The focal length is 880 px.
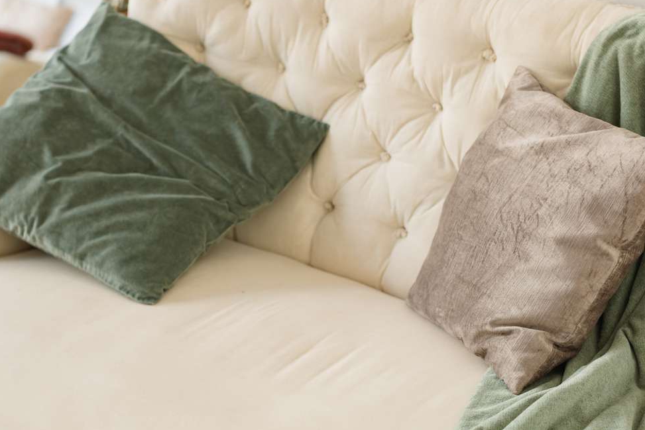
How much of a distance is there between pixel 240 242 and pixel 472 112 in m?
0.57

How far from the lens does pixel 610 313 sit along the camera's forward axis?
137 centimetres

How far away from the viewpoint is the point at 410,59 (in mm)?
1652

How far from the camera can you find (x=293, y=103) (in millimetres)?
1787

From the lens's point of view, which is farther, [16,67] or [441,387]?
[16,67]

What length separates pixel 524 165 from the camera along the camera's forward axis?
137 cm

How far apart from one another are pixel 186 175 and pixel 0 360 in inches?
19.6

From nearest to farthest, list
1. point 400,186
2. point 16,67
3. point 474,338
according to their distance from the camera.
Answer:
point 474,338 → point 400,186 → point 16,67

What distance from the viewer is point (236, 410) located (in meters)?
1.23

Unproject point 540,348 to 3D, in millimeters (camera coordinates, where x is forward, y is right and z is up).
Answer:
(1270, 319, -195)

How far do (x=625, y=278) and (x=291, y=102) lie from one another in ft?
2.49

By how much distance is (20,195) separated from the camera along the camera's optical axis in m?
1.59

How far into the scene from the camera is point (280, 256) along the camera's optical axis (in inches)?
70.2

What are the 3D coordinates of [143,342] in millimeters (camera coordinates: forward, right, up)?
(1376, -280, -200)

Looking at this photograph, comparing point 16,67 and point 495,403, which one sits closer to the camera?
point 495,403

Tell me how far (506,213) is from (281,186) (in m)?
0.50

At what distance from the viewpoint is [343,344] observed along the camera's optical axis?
1.41 meters

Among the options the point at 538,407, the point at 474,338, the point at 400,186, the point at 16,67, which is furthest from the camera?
the point at 16,67

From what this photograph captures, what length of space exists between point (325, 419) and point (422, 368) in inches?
8.1

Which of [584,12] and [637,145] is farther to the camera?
[584,12]

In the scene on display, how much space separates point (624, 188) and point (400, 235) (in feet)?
1.66

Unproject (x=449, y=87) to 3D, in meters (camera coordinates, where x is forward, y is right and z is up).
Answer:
(1.61, 0.23, 0.23)

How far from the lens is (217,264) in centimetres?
168
